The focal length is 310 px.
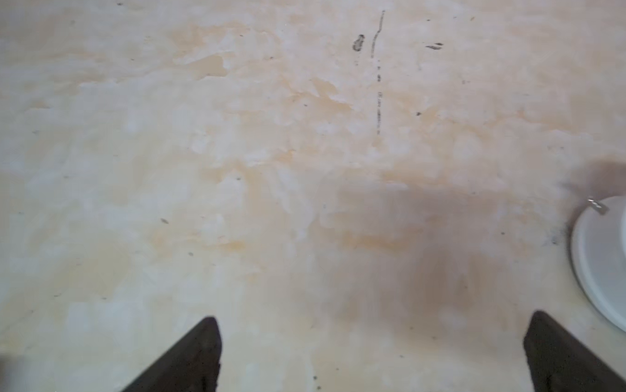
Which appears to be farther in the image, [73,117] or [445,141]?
[73,117]

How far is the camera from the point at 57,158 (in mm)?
293

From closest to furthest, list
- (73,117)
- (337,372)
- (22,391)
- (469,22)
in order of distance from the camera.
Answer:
(337,372)
(22,391)
(469,22)
(73,117)

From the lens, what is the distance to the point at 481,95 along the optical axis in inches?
9.86

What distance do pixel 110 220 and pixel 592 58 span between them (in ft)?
1.439

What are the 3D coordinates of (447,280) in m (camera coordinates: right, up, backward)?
(0.093, -0.054, -0.206)

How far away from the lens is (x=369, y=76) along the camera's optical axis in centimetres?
27.6

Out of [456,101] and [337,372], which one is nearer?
[337,372]

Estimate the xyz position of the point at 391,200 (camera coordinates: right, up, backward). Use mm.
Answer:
(62, -3, -232)

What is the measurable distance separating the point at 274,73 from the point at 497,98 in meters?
0.207

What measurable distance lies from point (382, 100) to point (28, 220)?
284 millimetres

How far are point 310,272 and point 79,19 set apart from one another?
354 millimetres

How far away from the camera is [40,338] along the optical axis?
24.2 centimetres

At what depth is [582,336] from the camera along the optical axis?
0.180 m

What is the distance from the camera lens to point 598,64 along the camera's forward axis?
0.795ft

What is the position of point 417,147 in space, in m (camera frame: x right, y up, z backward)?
(0.087, 0.038, -0.244)

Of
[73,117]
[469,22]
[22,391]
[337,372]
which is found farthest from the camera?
[73,117]

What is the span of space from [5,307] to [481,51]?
41.1cm

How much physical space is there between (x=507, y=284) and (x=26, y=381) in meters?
0.304

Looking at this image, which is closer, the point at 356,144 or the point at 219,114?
the point at 356,144

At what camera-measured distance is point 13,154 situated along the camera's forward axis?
0.301 metres

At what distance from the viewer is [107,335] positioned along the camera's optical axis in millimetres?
235

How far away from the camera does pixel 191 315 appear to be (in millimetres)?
229
